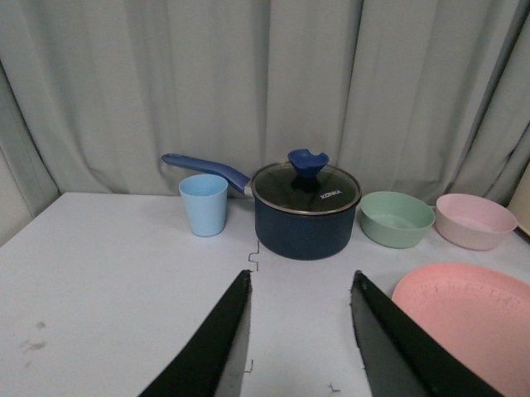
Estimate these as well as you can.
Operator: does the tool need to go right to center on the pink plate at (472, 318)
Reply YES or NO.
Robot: YES
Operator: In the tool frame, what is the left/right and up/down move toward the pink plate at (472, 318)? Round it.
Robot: Right 0.25 metres, down 0.25 metres.
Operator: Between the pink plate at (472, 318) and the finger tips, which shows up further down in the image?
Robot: The pink plate at (472, 318).
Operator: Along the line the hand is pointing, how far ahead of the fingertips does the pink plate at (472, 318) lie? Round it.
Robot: 0.20 metres.
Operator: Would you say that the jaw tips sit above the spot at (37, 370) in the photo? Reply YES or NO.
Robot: YES.
